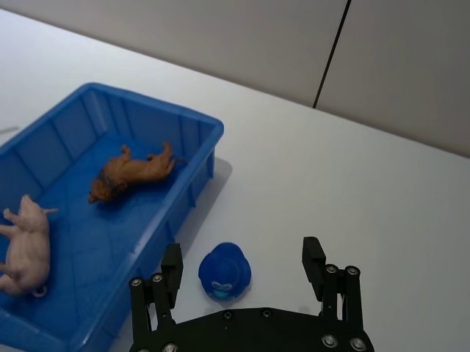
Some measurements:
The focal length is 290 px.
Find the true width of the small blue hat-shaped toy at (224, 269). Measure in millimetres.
45 mm

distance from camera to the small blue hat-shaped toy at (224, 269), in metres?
0.238 m

